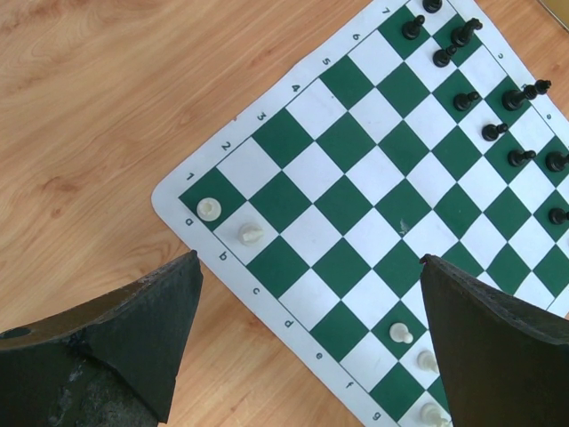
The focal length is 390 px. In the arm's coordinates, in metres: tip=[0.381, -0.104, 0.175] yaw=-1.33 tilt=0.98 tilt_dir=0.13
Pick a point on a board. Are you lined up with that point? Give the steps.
Board: pixel (350, 164)
Spot straight below the gripper: (279, 254)
Gap right in the picture ≈ 0.059 m
Gap up in the picture ≈ 0.076 m
Picture right, in the arm's axes = (cos(yaw), sin(yaw)) = (cos(-1.33), sin(-1.33)) = (0.238, -0.971)
Picture up, in the arm's axes = (-sin(yaw), cos(yaw)) = (0.971, 0.238)
Move = gap right · picture right + gap up · picture up = 0.059 · (0.238, -0.971) + 0.076 · (0.971, 0.238) = (0.088, -0.039) m
Target = tip + move = (0.381, -0.104) + (0.088, -0.039) = (0.469, -0.143) m
Length of the move = √(0.088² + (-0.039)²) = 0.096 m
Lined up (within 0.02 m)? 0.096 ≥ 0.02, so no
